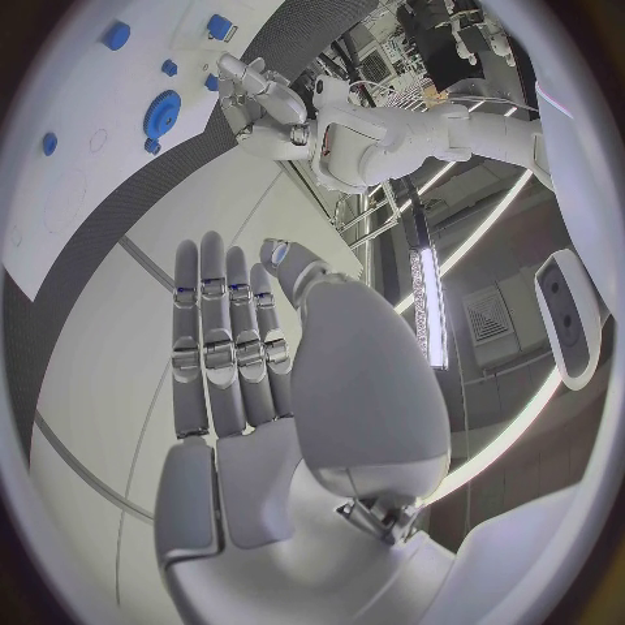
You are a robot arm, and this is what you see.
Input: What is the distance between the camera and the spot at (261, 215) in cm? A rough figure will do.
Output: 107
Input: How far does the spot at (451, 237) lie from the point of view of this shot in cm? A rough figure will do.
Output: 182
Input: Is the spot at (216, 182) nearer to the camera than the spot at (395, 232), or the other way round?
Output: spot at (216, 182)
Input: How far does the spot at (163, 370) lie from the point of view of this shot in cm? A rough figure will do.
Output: 93
